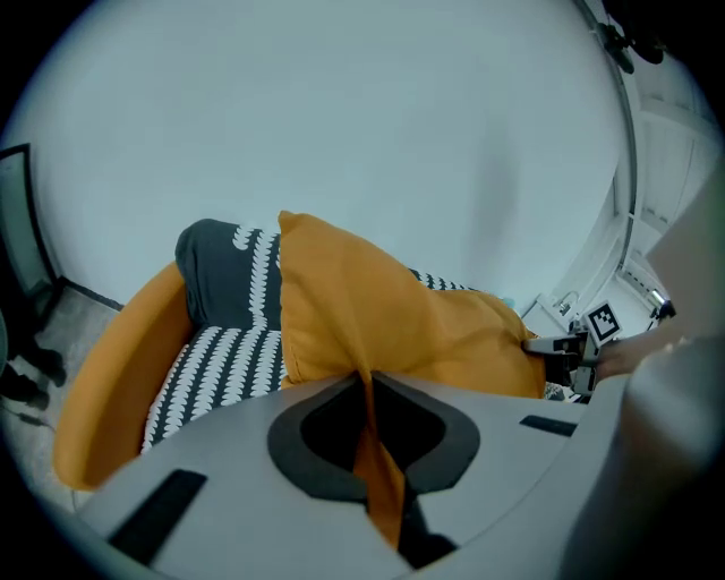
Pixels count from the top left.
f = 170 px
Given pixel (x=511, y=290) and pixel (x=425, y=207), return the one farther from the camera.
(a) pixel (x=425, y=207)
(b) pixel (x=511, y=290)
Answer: b
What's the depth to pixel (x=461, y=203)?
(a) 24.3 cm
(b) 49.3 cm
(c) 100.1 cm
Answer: b
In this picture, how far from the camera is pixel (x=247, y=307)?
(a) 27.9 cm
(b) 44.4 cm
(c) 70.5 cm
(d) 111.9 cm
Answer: b
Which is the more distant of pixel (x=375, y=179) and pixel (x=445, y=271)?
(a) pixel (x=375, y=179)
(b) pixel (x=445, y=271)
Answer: b
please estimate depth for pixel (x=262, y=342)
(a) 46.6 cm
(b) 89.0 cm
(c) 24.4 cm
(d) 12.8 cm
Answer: a
